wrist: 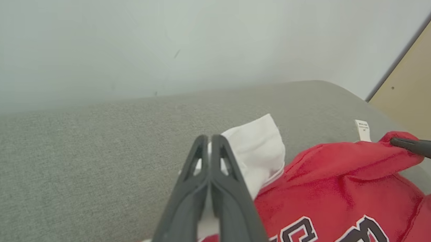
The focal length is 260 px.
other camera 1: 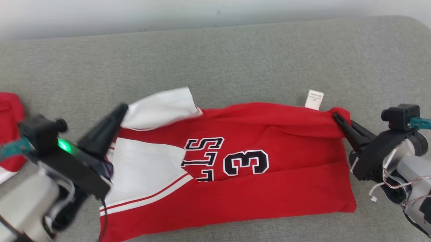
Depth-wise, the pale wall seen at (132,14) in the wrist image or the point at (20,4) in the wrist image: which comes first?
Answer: the point at (20,4) in the wrist image
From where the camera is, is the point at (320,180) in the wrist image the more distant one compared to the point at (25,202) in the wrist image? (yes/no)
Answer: yes
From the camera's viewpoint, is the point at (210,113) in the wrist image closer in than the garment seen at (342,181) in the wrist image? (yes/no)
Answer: no
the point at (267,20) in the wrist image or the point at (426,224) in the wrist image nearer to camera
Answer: the point at (426,224) in the wrist image
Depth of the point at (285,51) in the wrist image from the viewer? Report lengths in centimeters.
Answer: 71.0cm
